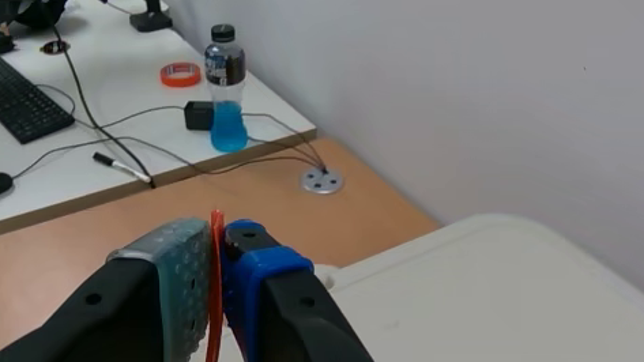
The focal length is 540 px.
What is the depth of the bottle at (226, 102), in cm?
95.1
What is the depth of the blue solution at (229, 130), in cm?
98.3
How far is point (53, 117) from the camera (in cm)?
104.5
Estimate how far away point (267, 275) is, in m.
0.10
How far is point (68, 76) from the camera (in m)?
1.21
